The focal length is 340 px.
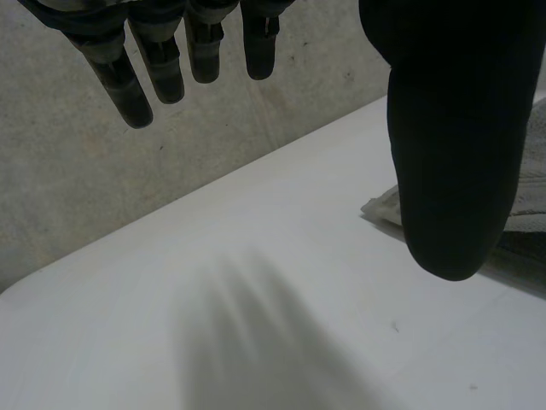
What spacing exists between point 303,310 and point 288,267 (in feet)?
0.193

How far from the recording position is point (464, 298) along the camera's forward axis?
0.196m

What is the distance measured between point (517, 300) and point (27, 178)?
0.659 meters

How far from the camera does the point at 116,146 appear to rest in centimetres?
58.5

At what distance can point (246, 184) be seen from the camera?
565 millimetres

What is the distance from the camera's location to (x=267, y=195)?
0.472 meters

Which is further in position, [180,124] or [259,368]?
[180,124]

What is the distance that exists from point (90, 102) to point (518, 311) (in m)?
0.620

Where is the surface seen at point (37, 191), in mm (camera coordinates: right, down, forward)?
(-396, -27, 558)

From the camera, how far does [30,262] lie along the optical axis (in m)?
0.579

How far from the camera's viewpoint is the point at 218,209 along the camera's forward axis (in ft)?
1.642

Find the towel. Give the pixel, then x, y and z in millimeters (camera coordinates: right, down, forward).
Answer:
[388,206], at (103, -1, 301)

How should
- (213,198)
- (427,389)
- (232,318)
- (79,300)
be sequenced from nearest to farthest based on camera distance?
(427,389)
(232,318)
(79,300)
(213,198)

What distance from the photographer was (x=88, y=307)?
378 mm

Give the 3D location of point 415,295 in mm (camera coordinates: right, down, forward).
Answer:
(90, 56, 212)

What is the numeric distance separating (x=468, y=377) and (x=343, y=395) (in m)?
0.061

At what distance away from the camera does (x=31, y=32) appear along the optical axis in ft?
1.651

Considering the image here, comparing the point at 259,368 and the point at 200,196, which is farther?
the point at 200,196
